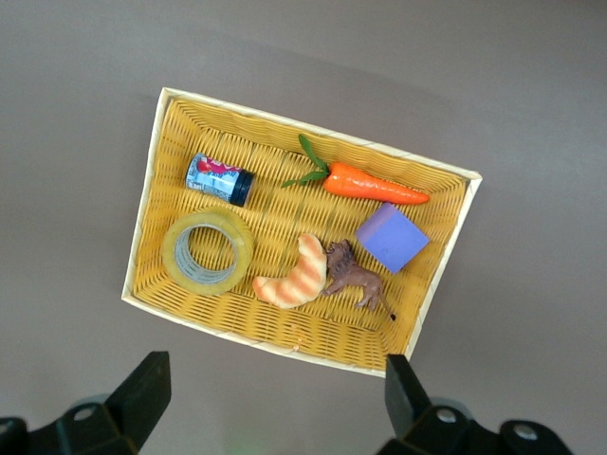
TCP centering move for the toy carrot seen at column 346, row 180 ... Right 0.07 meters, up 0.09 meters
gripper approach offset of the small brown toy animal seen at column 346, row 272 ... 0.33 meters
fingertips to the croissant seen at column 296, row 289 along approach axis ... 0.33 meters
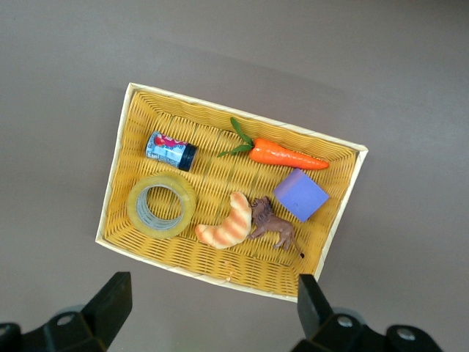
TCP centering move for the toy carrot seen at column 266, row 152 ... Right 0.06 meters, up 0.06 meters
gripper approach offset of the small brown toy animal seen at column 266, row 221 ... 0.33 meters
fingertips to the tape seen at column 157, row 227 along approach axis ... 0.32 meters
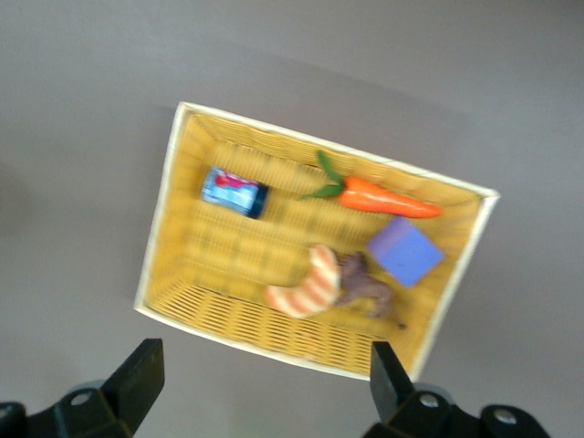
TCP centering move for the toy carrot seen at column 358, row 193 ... Right 0.09 meters, up 0.06 meters
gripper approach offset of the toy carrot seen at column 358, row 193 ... 0.29 meters
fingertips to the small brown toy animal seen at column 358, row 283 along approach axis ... 0.31 meters
